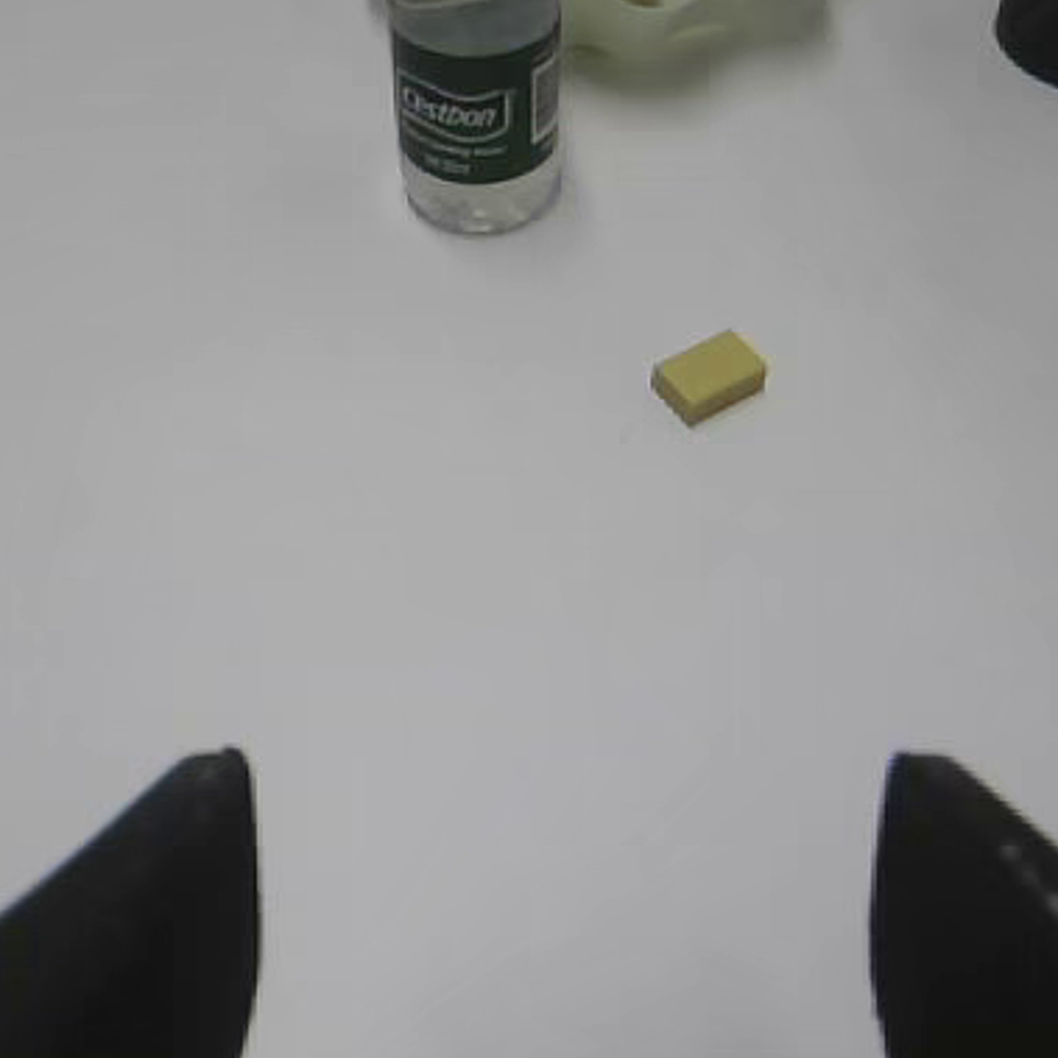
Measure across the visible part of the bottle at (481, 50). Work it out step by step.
Real size ~ 5.6 cm
Opposite edges: (392, 50), (562, 50)
Size in pixels = 562 - 392 = 170 px
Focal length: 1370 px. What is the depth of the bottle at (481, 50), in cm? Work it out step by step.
Distance = focal length * real size / size in pixels = 1370 * 5.6 / 170 = 45.1 cm
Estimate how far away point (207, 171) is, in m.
0.520
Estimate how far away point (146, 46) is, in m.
0.567
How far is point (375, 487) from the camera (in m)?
0.428
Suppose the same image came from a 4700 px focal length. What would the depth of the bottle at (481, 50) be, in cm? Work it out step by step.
Distance = focal length * real size / size in pixels = 4700 * 5.6 / 170 = 154.8 cm
